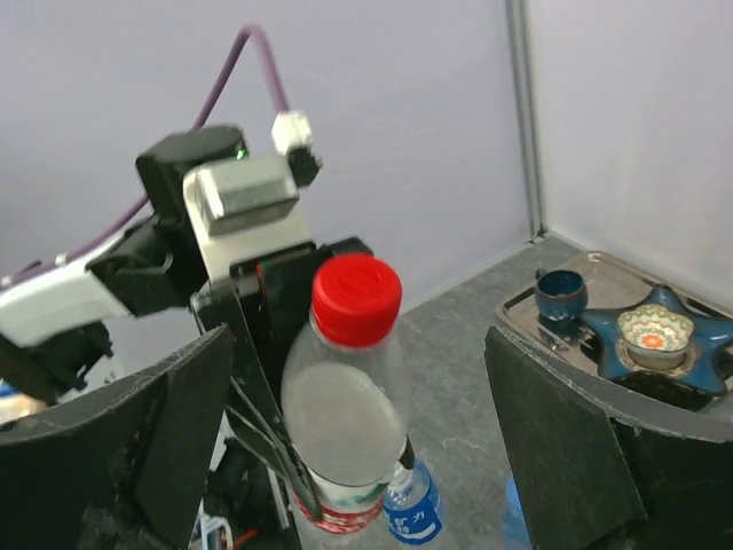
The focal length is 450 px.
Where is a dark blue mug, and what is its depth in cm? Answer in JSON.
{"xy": [561, 291], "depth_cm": 78.5}
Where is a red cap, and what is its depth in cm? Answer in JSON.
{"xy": [357, 289], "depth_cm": 15.7}
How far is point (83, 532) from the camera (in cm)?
7.0
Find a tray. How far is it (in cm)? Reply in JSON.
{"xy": [616, 283], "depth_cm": 80.4}
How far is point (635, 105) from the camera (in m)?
0.68
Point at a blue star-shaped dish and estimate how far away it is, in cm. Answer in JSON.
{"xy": [714, 332], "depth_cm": 62.8}
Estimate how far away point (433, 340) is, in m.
0.84
